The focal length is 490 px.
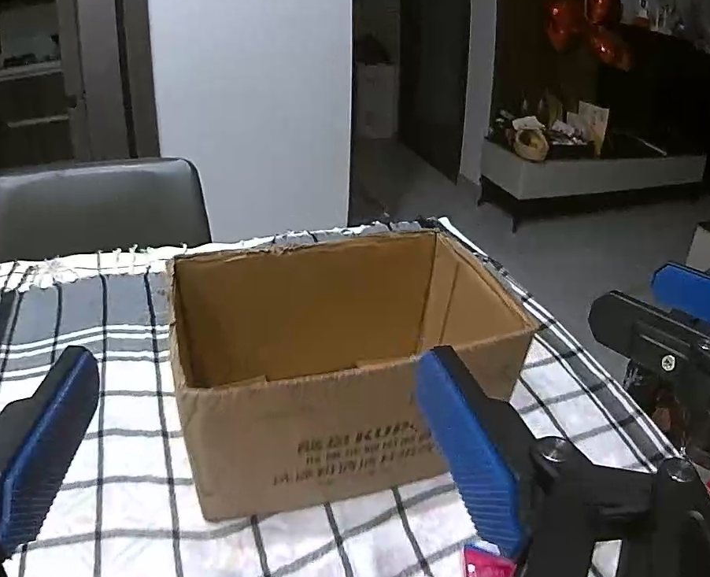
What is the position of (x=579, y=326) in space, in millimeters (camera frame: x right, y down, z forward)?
(894, 170, 1771)

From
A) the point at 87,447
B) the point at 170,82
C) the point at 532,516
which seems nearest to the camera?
the point at 532,516

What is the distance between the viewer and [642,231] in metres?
2.531

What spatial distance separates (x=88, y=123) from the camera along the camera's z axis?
1.352m

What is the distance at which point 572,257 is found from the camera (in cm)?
221.9

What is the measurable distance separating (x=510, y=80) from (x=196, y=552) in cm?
261.8

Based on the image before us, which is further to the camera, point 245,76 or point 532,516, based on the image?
point 245,76

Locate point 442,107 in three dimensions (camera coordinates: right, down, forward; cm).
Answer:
(60.0, -113.8, 294.6)

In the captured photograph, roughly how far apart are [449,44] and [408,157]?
88.0 centimetres

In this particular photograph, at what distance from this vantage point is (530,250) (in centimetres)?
226.1

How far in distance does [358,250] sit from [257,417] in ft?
0.588

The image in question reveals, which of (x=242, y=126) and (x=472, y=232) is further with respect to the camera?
(x=472, y=232)

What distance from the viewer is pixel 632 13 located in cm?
238.4

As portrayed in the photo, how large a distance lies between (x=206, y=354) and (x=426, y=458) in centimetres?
20.4

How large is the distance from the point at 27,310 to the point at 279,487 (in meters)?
0.410

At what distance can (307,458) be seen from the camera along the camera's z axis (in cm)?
30.0

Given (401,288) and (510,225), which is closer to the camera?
(401,288)

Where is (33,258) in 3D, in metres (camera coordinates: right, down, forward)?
(-0.487, -0.034, 0.622)

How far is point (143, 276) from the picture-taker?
59.1cm

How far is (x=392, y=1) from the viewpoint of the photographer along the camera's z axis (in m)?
3.206

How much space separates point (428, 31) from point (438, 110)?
0.542 m

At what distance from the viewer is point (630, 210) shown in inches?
109.69

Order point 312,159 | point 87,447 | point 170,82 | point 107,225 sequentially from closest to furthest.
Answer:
1. point 87,447
2. point 107,225
3. point 170,82
4. point 312,159
